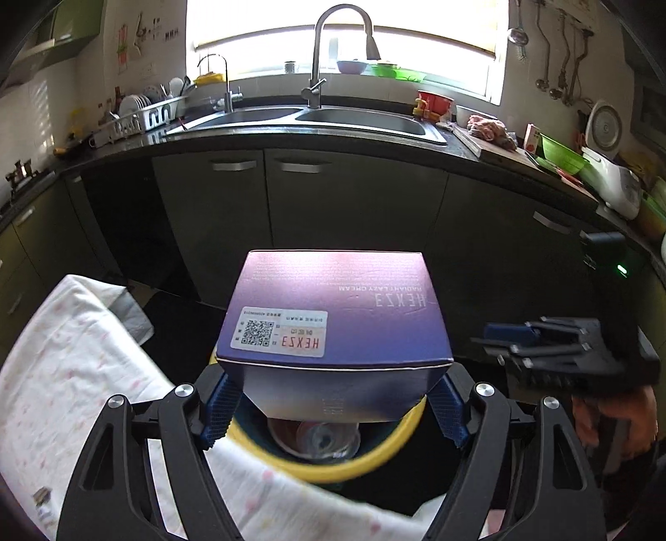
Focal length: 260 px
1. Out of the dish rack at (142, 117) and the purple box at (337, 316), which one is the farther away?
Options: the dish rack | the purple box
the dish rack
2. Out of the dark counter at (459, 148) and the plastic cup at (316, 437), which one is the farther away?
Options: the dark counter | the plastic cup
the dark counter
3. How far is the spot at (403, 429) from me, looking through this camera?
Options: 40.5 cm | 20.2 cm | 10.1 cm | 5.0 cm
20.2 cm
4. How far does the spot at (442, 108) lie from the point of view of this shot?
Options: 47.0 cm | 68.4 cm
68.4 cm
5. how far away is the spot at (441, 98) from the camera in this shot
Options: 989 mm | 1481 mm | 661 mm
661 mm
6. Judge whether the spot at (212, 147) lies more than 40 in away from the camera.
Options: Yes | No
No
